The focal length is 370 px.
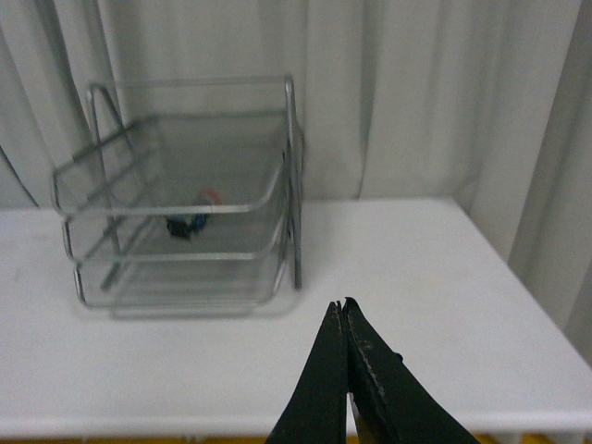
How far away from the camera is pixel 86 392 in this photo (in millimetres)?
383

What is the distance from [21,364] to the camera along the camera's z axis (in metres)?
0.41

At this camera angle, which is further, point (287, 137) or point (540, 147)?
point (540, 147)

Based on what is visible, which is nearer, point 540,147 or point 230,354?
point 230,354

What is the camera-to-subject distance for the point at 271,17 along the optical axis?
21.62 inches

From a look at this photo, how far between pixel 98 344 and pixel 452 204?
2.048 feet

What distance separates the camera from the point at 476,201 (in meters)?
0.70

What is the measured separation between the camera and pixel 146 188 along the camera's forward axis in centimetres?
66.0

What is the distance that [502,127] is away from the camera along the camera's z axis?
617 mm

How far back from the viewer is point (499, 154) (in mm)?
631

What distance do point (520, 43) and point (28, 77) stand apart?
0.77m

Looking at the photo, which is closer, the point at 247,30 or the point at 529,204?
the point at 247,30

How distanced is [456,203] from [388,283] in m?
0.30

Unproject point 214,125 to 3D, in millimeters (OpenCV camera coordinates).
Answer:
(-143, -175, 638)

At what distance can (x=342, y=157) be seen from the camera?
2.222 ft

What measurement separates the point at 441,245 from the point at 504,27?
35.0 centimetres

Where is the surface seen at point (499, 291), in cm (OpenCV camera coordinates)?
(27.8, 8.9, 50.0)
